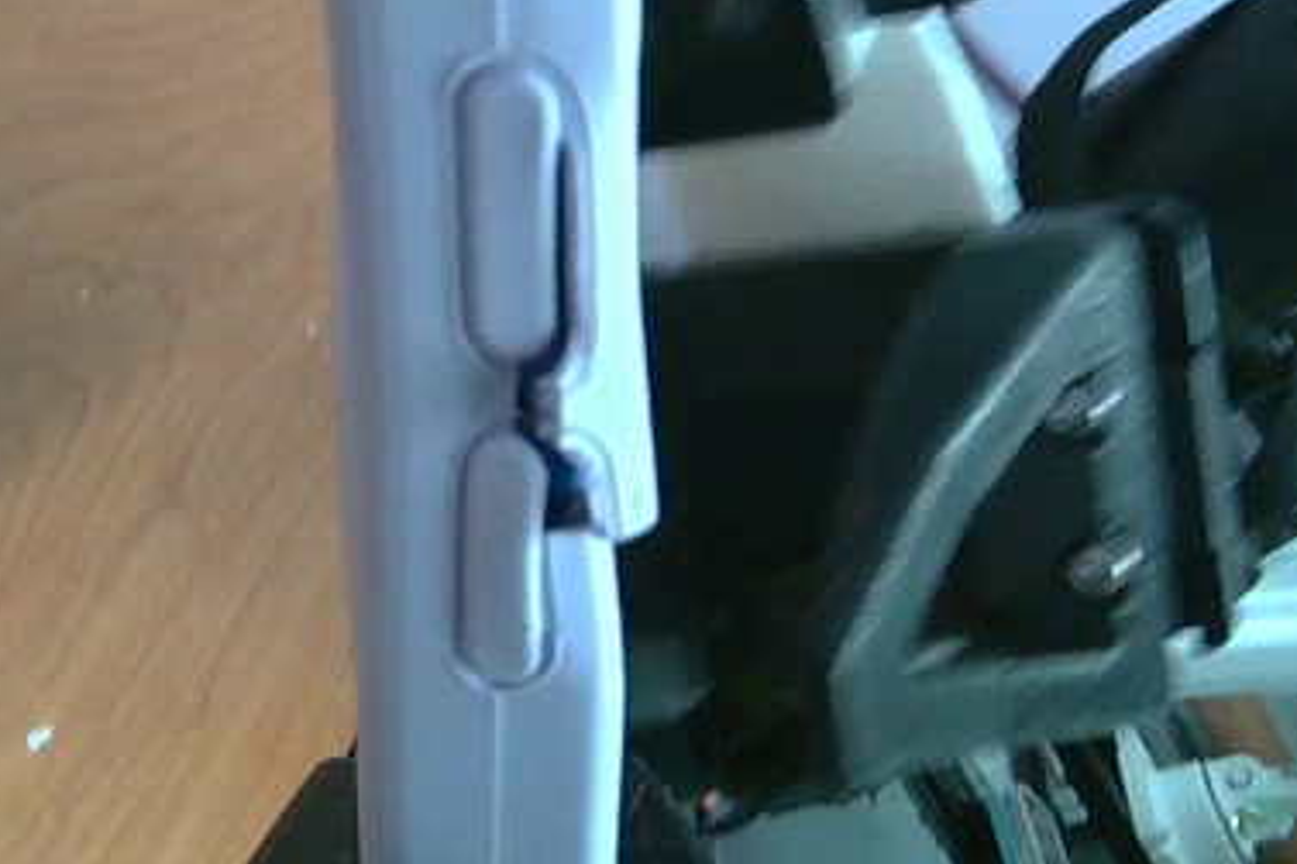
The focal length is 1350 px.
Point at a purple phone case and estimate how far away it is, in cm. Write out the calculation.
Location: (469, 380)
Opposite edges: (340, 345), (642, 341)
Span in pixels = √((642 - 340)² + (345 - 341)²) = 302 px
True span ≈ 1.3 cm
Depth = focal length × true span / span in pixels = 1350 × 1.3 / 302 = 5.8 cm
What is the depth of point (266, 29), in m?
0.55
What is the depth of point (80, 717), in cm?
32.1
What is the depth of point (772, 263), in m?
0.20
